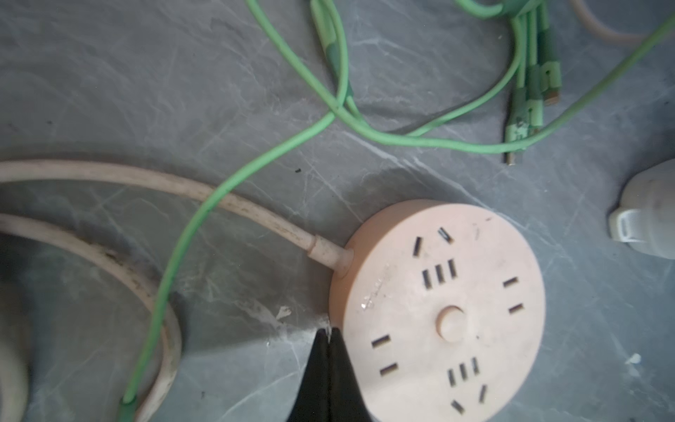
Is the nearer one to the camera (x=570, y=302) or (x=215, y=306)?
(x=215, y=306)

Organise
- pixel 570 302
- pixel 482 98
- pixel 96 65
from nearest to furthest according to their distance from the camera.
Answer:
pixel 96 65, pixel 482 98, pixel 570 302

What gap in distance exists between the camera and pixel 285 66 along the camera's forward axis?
0.112 metres

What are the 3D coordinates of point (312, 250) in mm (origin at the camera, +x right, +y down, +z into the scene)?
(-8, 19, 107)

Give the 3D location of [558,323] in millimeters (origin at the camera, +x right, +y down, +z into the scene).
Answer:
(148, 71, 153)

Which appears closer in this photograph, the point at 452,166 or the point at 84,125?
the point at 84,125

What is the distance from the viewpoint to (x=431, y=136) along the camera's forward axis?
128 millimetres

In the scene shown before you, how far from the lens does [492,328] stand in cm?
10.8

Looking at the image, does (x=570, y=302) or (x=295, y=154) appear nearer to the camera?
(x=295, y=154)

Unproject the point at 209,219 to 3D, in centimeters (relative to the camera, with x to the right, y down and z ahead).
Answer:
(-5.7, 0.6, 11.1)

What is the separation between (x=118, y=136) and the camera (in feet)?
0.338

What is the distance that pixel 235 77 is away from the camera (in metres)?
0.109

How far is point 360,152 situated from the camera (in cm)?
12.2

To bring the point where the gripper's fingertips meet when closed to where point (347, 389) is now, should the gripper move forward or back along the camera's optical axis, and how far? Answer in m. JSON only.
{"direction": "back", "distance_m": 0.029}

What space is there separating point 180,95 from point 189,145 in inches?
0.81

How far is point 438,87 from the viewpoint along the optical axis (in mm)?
127

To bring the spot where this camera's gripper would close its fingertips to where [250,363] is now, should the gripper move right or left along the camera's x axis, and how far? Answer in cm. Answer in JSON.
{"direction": "left", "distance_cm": 4.0}

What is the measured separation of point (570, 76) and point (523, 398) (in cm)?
19.0

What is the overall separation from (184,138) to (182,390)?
112 mm

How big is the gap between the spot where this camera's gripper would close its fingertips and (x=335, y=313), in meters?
0.013

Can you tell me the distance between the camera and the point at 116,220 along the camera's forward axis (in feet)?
0.344

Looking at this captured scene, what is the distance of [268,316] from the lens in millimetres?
119

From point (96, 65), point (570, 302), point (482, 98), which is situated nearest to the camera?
point (96, 65)

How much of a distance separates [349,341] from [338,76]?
10.8 cm

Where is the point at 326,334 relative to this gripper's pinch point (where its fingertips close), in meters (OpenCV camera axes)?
(-0.002, -0.005, -0.005)

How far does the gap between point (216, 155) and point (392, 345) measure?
0.111 meters

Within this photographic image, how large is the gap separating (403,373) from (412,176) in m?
0.087
